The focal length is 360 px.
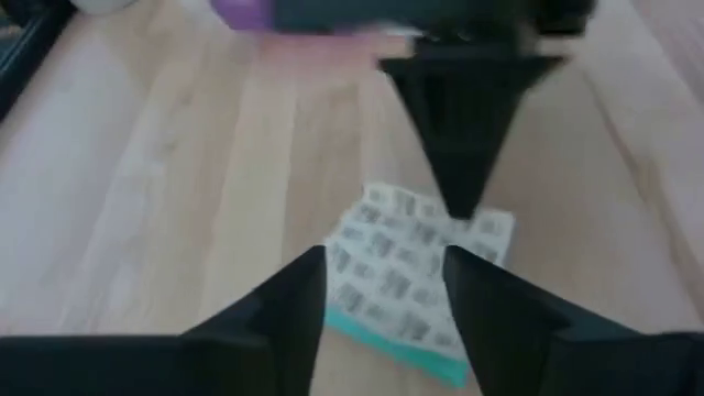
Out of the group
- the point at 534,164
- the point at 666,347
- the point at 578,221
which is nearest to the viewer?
the point at 666,347

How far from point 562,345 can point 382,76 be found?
0.23 metres

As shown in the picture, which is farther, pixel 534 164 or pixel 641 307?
pixel 534 164

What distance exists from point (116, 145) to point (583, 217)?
0.33 m

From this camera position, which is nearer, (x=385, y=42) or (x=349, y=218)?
(x=349, y=218)

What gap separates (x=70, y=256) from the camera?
239mm

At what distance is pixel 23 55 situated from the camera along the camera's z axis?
1.215ft

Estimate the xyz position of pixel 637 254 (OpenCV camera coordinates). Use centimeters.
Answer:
(12.9, 2.4, 16.1)

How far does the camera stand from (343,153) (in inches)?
9.03

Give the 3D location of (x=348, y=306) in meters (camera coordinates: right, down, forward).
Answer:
(-0.003, 0.050, 0.172)

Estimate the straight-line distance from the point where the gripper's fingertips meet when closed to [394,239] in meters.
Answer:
0.07

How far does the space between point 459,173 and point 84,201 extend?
27.0cm

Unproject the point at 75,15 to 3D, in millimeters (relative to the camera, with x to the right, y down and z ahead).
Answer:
(-335, -223, 423)

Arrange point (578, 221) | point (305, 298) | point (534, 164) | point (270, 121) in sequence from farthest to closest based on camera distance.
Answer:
point (270, 121) > point (534, 164) > point (578, 221) > point (305, 298)

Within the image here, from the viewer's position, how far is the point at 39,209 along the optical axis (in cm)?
26.9

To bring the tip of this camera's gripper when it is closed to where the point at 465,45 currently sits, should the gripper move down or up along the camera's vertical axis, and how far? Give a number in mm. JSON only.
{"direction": "up", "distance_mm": 72}

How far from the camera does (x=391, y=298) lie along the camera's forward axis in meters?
0.17

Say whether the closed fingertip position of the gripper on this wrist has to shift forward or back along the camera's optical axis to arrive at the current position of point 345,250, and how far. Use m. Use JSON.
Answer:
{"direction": "forward", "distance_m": 0.074}

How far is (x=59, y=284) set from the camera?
23.0cm

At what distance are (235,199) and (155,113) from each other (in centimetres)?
13.2

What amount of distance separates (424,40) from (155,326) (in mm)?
201

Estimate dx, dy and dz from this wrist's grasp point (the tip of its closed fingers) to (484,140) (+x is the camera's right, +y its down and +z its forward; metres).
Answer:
(0.042, -0.044, 0.033)

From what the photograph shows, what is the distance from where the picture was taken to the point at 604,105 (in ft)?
0.67

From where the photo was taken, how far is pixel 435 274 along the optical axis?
167mm

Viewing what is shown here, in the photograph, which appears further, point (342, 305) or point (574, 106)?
point (574, 106)

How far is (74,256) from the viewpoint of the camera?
0.24 meters

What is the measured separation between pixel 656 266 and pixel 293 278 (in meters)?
0.17
